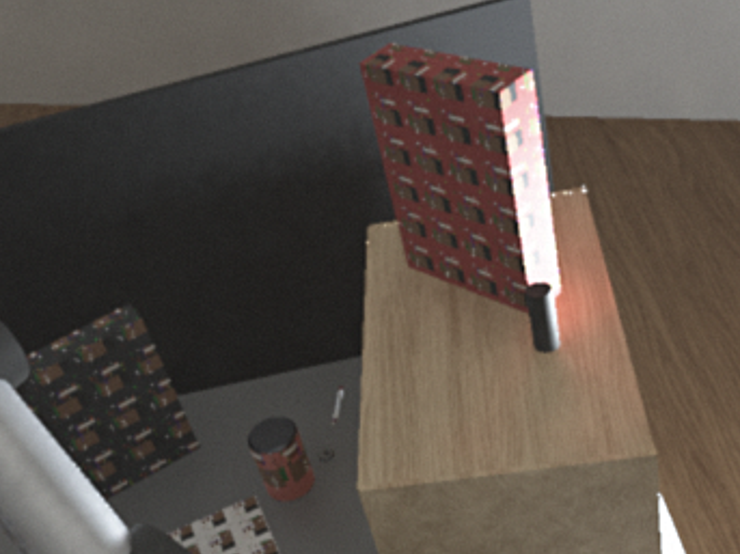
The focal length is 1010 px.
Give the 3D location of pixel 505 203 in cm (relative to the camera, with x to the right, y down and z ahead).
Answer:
(14.8, -7.9, 113.2)

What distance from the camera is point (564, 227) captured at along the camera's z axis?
134.2cm

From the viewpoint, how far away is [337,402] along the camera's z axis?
1.613 meters

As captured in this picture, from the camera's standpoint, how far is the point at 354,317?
1.960 meters

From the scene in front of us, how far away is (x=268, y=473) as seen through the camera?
1.434m

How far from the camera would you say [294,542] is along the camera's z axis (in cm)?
140.5

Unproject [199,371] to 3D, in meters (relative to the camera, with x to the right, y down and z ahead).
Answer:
(-0.343, 0.190, 2.007)

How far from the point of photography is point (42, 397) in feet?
4.657

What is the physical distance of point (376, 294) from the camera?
131.3 cm

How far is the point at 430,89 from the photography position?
3.661ft

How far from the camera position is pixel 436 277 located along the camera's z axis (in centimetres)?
131.0
